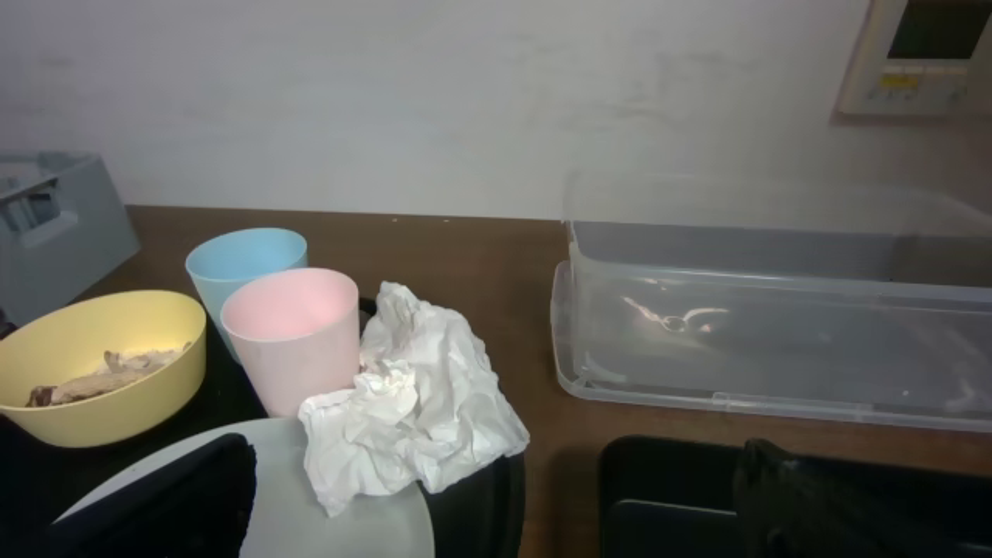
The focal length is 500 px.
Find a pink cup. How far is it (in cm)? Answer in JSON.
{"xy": [290, 312], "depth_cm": 32.7}
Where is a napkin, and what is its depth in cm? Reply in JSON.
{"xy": [425, 423], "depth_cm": 26.4}
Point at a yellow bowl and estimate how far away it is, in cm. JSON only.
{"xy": [140, 320], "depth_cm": 36.6}
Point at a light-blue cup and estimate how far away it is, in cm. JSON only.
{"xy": [253, 253], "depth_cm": 37.4}
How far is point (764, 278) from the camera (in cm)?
28.6
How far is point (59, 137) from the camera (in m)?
0.61
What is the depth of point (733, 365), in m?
0.34
